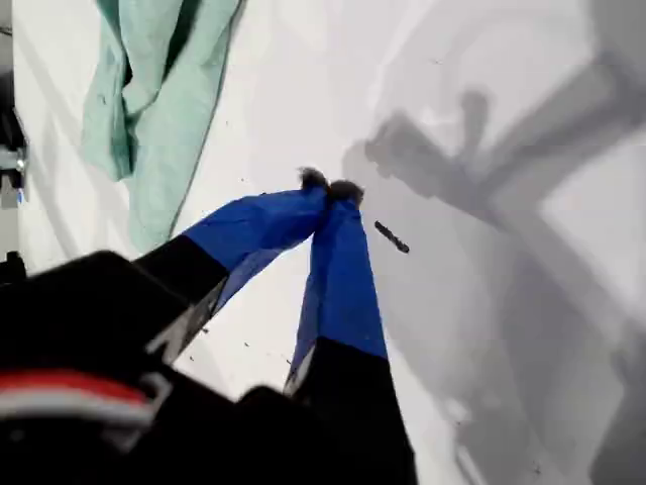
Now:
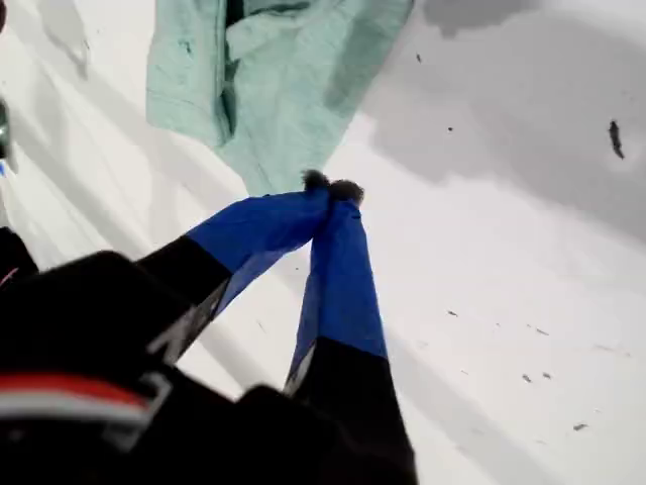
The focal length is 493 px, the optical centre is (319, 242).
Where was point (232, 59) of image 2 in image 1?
[130, 111]
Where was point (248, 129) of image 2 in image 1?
[137, 169]
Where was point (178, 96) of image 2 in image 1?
[97, 138]
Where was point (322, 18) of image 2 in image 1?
[169, 86]
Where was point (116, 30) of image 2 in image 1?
[78, 87]
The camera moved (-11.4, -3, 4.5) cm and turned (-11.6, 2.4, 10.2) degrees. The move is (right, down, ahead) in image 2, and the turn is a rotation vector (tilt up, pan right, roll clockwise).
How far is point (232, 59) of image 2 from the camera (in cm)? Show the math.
Same point in image 1: (130, 111)
Lens distortion: small
Without the rotation = (130, 111) rotated by (11.6, -2.4, -10.2) degrees = (60, 36)
Shift in x = 60 - 232 = -172 px
Pixels from centre = 60 - 319 = -259 px
Depth = (focal length * move right - pixels from centre * move ahead) / shift = (493 * (-11.4) - (-259) * 4.5) / (-172) = (-5620.2 - (-1165.5)) / (-172) = -4454.7 / (-172) = 25.9 cm
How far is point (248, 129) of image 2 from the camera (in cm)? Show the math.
Same point in image 1: (137, 169)
Lens distortion: small
Without the rotation = (137, 169) rotated by (11.6, -2.4, -10.2) degrees = (84, 99)
Shift in x = 84 - 248 = -164 px
Pixels from centre = 84 - 319 = -235 px
Depth = (focal length * move right - pixels from centre * move ahead) / shift = (493 * (-11.4) - (-235) * 4.5) / (-164) = (-5620.2 - (-1057.5)) / (-164) = -4562.7 / (-164) = 27.8 cm
